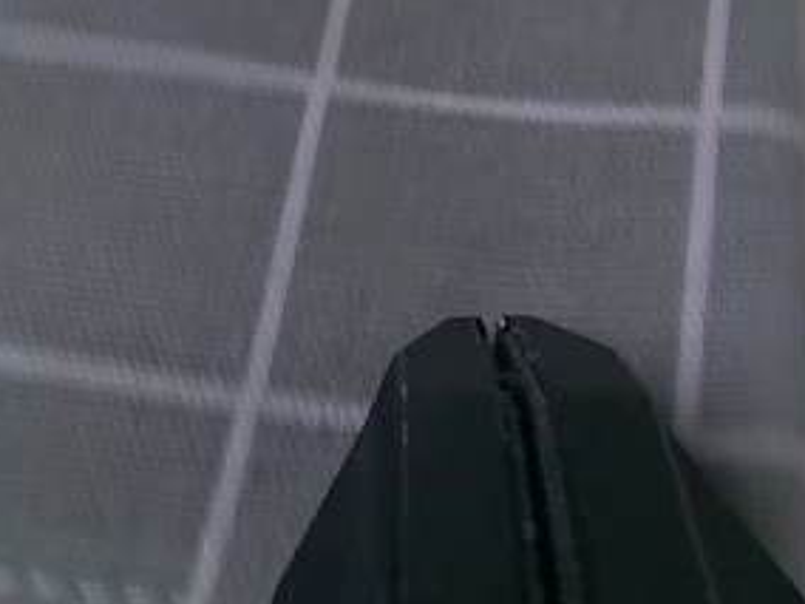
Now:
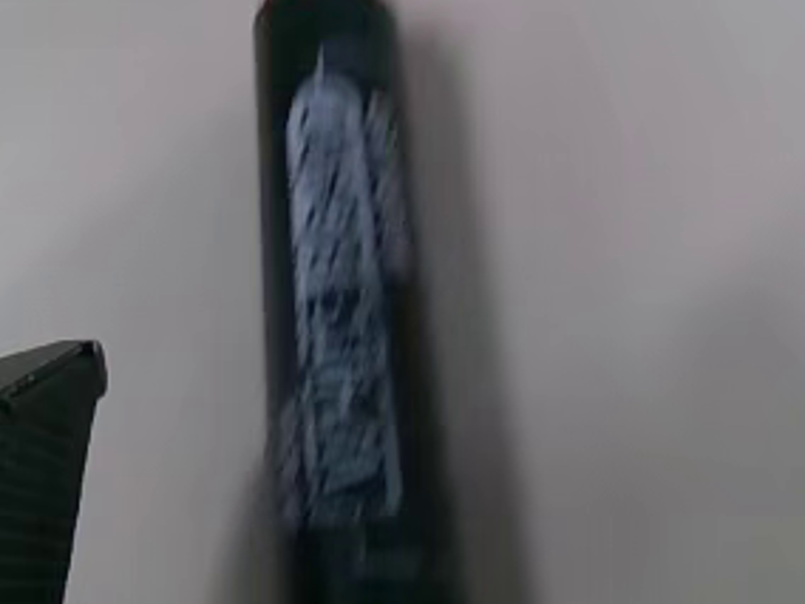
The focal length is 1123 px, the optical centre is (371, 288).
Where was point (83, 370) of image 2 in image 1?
on the gripper
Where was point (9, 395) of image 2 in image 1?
on the gripper
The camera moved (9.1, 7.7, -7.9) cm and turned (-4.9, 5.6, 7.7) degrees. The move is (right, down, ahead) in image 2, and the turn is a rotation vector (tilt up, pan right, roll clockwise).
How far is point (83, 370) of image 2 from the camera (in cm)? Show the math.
Match in image 1: it moves with the camera, so can't triangulate
Estimated depth ≈ 9.8 cm
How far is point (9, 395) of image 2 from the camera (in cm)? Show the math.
Match in image 1: it moves with the camera, so can't triangulate
Estimated depth ≈ 8.1 cm
